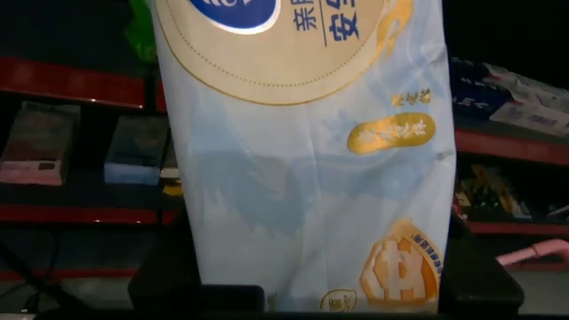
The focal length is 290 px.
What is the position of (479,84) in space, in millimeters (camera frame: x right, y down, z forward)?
(349, -135, 500)

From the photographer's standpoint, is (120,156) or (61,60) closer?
(61,60)

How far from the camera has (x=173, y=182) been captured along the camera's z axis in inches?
28.74

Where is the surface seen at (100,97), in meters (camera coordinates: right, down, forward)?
(-0.217, -0.081, 0.364)

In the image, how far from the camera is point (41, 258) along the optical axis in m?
0.944

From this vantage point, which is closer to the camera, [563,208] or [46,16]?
[46,16]

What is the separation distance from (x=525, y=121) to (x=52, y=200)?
996 millimetres

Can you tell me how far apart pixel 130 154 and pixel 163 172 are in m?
0.089

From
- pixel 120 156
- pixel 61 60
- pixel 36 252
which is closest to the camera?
pixel 61 60

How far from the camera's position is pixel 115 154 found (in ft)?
2.299

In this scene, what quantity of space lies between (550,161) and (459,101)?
287mm

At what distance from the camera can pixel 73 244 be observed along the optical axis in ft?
3.214

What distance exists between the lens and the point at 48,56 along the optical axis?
0.345 metres

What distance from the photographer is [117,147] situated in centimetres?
71.3

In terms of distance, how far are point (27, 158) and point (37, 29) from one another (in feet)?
1.356

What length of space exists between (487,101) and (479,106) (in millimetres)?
14

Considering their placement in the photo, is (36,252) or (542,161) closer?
(542,161)

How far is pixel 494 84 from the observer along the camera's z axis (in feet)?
1.717

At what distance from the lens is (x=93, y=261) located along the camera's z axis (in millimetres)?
978

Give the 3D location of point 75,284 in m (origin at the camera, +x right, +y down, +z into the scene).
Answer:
(-0.647, 0.391, 0.960)

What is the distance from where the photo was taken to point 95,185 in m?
0.691

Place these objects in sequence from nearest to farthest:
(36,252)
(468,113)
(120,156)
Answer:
(468,113)
(120,156)
(36,252)

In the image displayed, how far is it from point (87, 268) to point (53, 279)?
9.5 cm
